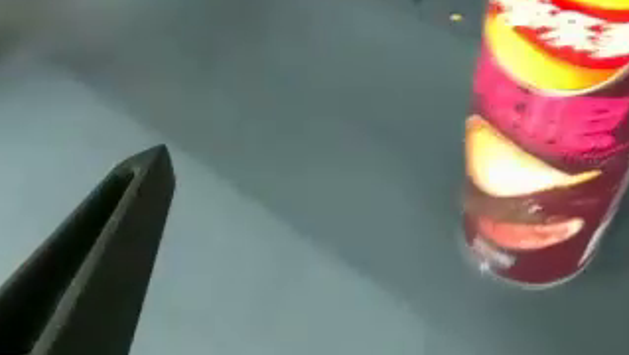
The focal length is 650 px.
What distance is the maroon can at (559, 93) from the camera at? -> I'd estimate 17.1 centimeters.
What's the range from the camera to the spot at (466, 8)? -> I'd say 33.9 centimeters.
How far is the spot at (66, 198) to the maroon can at (559, 93)? -> I'd say 25.1 centimeters.
